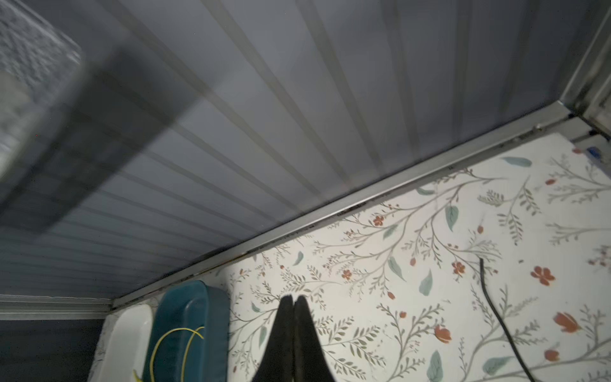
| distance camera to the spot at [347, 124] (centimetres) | 27 |
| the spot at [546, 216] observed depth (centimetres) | 24 |
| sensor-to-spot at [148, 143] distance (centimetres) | 25 |
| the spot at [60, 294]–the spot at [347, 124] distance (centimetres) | 89 |
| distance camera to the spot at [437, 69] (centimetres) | 23 |
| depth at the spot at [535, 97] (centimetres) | 28 |
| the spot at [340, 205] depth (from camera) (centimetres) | 40 |
